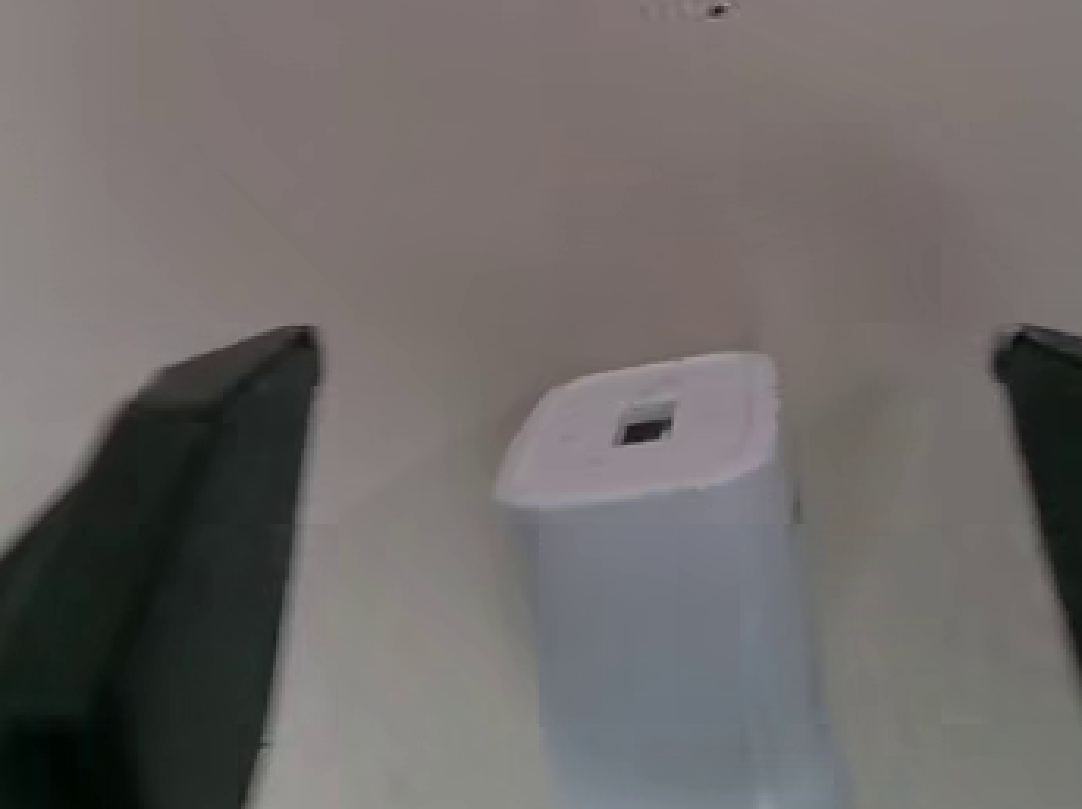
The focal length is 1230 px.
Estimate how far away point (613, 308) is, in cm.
12.4
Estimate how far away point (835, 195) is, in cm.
12.0
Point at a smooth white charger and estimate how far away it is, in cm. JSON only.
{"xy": [672, 619], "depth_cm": 9.8}
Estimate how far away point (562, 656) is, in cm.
10.1
